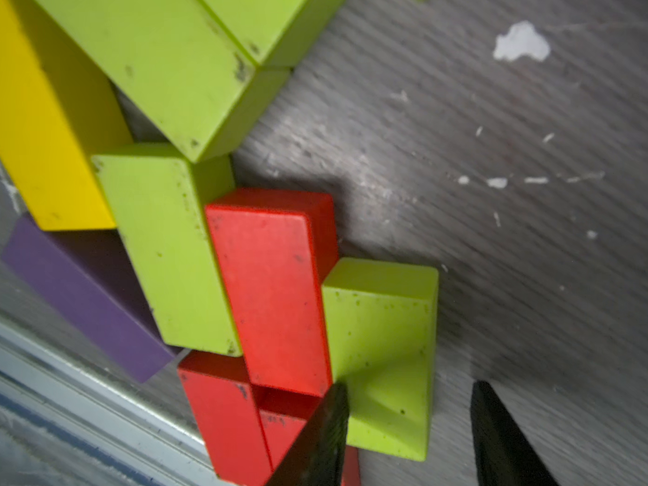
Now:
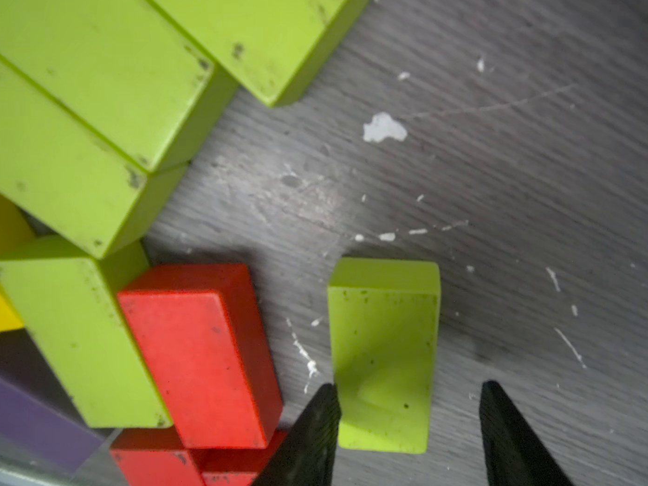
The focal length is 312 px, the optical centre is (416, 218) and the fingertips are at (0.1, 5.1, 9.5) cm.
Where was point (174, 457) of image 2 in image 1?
[235, 389]
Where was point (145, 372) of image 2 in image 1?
[223, 295]
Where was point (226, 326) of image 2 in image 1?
[309, 256]
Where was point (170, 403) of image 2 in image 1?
[242, 332]
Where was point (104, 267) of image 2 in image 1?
[196, 173]
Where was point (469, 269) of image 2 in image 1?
[591, 235]
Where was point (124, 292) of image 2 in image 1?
[212, 205]
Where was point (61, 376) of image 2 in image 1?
[145, 285]
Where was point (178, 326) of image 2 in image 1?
[261, 249]
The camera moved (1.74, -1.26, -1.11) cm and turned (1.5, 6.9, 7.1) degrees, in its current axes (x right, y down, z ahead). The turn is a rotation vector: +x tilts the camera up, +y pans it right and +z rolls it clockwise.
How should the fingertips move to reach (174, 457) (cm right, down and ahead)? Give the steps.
Match in image 1: (235, 389)
Lens distortion: small
Corrected for the turn = (235, 389) rotated by (-1.5, -6.9, -7.1) degrees = (203, 440)
Parallax in x = 203 - 174 = 29 px
Pixels from centre = 203 - 416 = -213 px
Depth = (focal length · move right - pixels from centre · move ahead) / parallax = (312 · 1.74 - (-213) · (-1.11)) / 29 = (542.88 - 236.43) / 29 = 306.45 / 29 = 10.6 cm
Right of the camera ≈ -8.3 cm
Down from the camera ≈ 7.6 cm
From the fingertips = (right, down, depth) - fingertips = (-8.3, 7.6, 10.6) - (0.1, 5.1, 9.5) = (-8.4, 2.5, 1.1) cm
Would closing now pinch that exact spot? no
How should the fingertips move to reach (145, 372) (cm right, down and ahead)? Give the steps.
Match in image 1: (223, 295)
Lens distortion: small, but non-square pixels can throw off triangulation
Depth by eye ≈ 9.1 cm
Right of the camera ≈ -7.9 cm
Down from the camera ≈ 4.2 cm
From the fingertips = (right, down, depth) - fingertips = (-7.9, 4.2, 9.1) - (0.1, 5.1, 9.5) = (-8.0, -0.9, -0.4) cm
Would closing now pinch that exact spot? no
